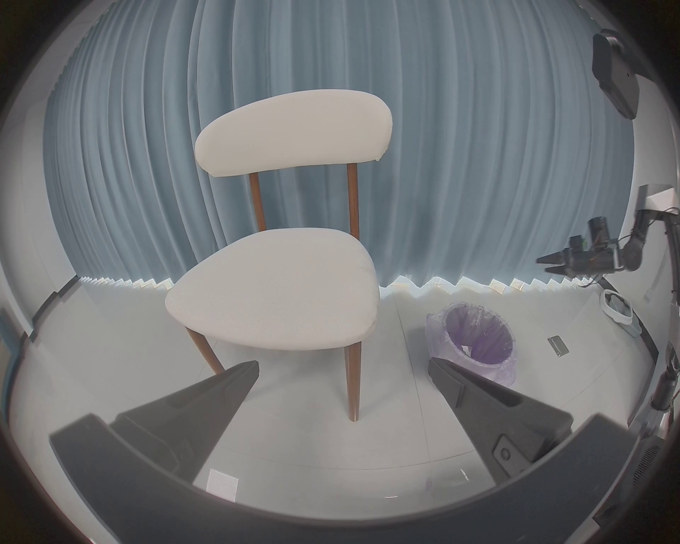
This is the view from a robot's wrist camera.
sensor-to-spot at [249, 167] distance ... 39.9 cm
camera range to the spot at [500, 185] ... 64.0 cm
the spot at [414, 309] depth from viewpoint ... 83.0 cm
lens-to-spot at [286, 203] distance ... 71.2 cm
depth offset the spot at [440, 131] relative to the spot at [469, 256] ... -28.2 cm
